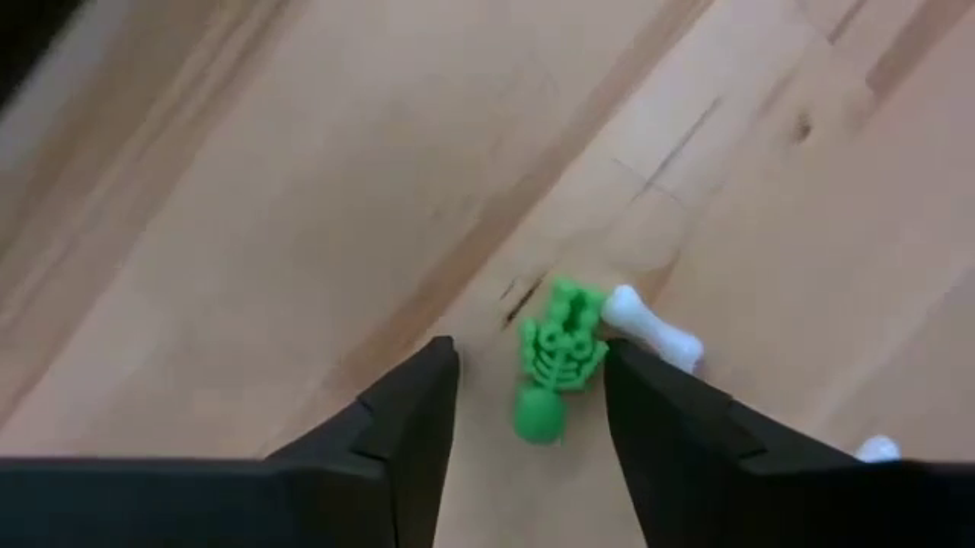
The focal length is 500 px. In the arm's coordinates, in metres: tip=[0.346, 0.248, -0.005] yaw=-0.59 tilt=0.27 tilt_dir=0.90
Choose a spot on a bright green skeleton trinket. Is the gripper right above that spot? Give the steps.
Bright green skeleton trinket: at (555, 363)
Going straight down, the gripper lands at: (536, 363)
Error right in the image ≈ 0.002 m
Error up in the image ≈ 0.002 m
Image right, in the arm's axes = (cos(yaw), sin(yaw)) = (cos(-0.59), sin(-0.59)) = (0.831, -0.556)
Image up, in the arm's axes = (-sin(yaw), cos(yaw)) = (0.556, 0.831)
Move = error right * image right + error up * image up = 0.002 * (0.831, -0.556) + 0.002 * (0.556, 0.831) = (0.003, 0.001) m
Target = tip + move = (0.346, 0.248) + (0.003, 0.001) = (0.349, 0.249) m
Distance to move = sqrt(0.003^2 + 0.001^2) = 0.003 m
Lined up (within 0.02 m)? 0.003 < 0.02, so yes
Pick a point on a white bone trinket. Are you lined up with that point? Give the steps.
White bone trinket: at (655, 328)
Going straight down, the gripper lands at: (536, 363)
Error right in the image ≈ 0.026 m
Error up in the image ≈ 0.008 m
Image right, in the arm's axes = (cos(yaw), sin(yaw)) = (cos(-0.59), sin(-0.59)) = (0.831, -0.556)
Image up, in the arm's axes = (-sin(yaw), cos(yaw)) = (0.556, 0.831)
Move = error right * image right + error up * image up = 0.026 * (0.831, -0.556) + 0.008 * (0.556, 0.831) = (0.026, -0.008) m
Target = tip + move = (0.346, 0.248) + (0.026, -0.008) = (0.372, 0.240) m
Distance to move = sqrt(0.026^2 + (-0.008)^2) = 0.027 m
Lined up (within 0.02 m)? 0.027 >= 0.02, so no
